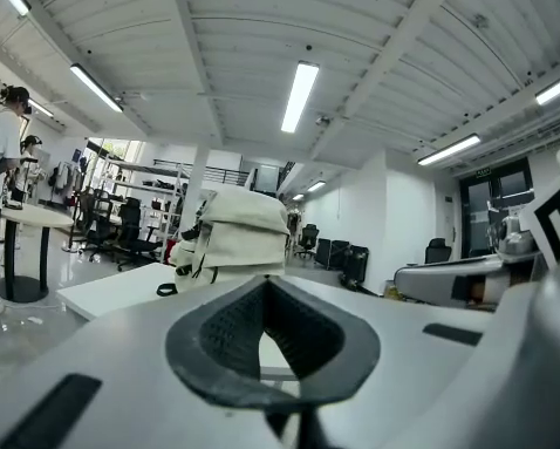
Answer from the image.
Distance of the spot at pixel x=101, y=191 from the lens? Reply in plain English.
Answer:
The spot at pixel x=101, y=191 sits 2.0 metres from the camera.
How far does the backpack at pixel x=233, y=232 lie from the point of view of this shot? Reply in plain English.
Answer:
The depth of the backpack at pixel x=233, y=232 is 0.5 metres.
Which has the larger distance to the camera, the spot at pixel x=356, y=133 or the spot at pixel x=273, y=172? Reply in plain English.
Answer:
In this photo, of the spot at pixel x=356, y=133 and the spot at pixel x=273, y=172, the more distant one is the spot at pixel x=273, y=172.
